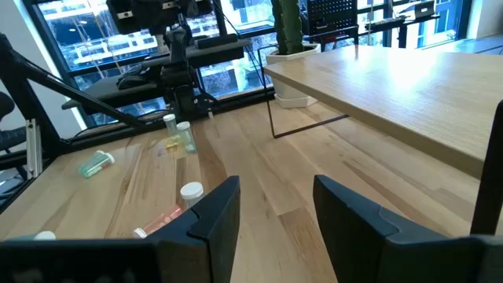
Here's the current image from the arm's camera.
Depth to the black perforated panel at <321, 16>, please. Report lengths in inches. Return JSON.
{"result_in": 86.5}
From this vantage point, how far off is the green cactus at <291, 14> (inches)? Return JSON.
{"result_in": 22.7}
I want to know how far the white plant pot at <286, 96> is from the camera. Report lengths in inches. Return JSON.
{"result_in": 26.1}
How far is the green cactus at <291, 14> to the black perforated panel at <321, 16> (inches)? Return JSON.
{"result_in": 73.6}
